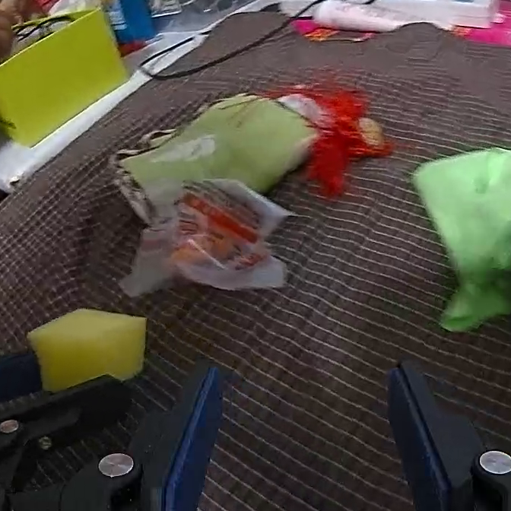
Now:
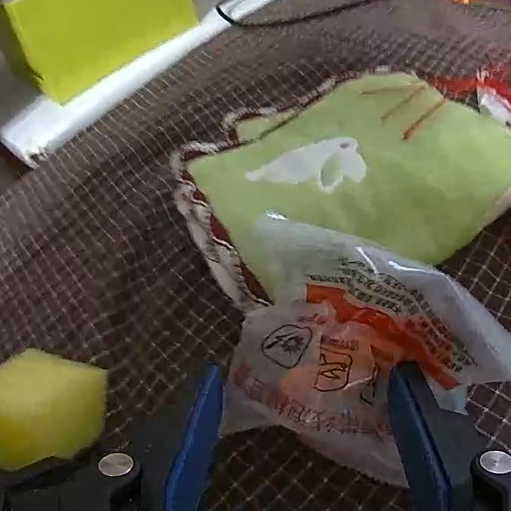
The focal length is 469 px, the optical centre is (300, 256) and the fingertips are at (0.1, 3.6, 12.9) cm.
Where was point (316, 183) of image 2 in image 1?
[187, 159]
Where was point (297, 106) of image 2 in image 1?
[186, 123]
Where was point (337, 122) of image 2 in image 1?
[204, 127]
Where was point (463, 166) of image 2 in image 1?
[265, 136]
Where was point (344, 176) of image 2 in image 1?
[202, 153]
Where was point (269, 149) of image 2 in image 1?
[168, 148]
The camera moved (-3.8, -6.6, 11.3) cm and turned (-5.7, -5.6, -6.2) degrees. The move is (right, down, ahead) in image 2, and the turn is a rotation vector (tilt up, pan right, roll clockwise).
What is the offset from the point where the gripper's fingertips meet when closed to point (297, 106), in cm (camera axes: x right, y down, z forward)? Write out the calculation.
Match in image 1: (186, 123)
Lens distortion: too large to triangulate
Estimated depth ≈ 21.5 cm
Right of the camera ≈ -0.1 cm
Down from the camera ≈ -7.1 cm
From the fingertips = (right, down, depth) − fingertips = (-0.1, -7.1, 21.5) − (0.1, 3.6, 12.9) = (-0.2, -10.7, 8.6) cm
Is that point where the fingertips would close? no
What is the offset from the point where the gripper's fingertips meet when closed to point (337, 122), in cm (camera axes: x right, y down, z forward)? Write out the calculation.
Match in image 1: (204, 127)
Lens distortion: too large to triangulate
Estimated depth ≈ 17.6 cm
Right of the camera ≈ 1.4 cm
Down from the camera ≈ -5.2 cm
From the fingertips = (right, down, depth) − fingertips = (1.4, -5.2, 17.6) − (0.1, 3.6, 12.9) = (1.3, -8.8, 4.7) cm
Is that point where the fingertips would close? no
